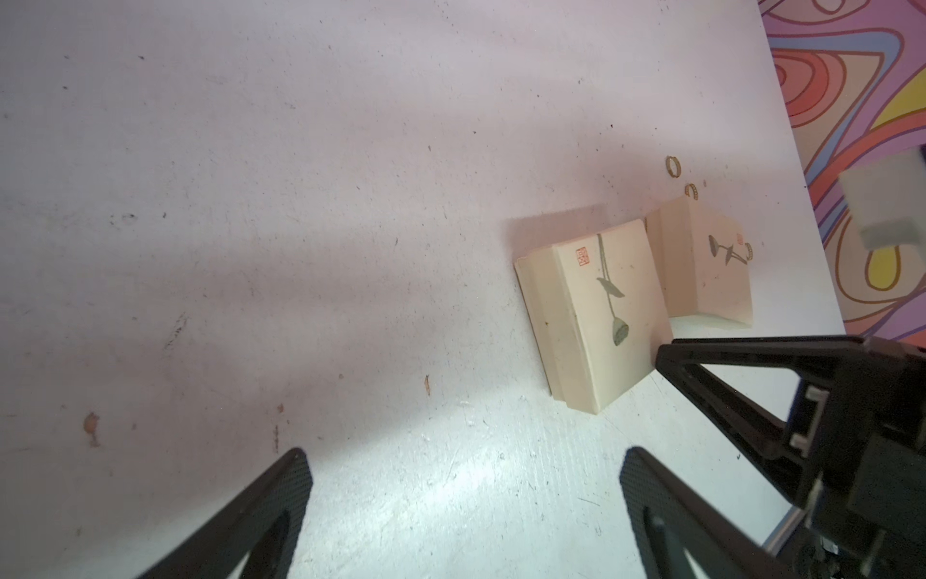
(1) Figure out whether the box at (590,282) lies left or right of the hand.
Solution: right
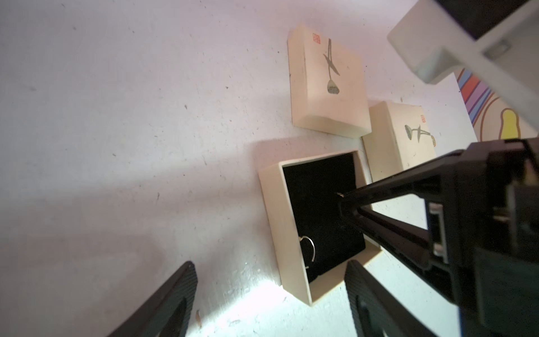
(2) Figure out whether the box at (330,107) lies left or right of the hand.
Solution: right
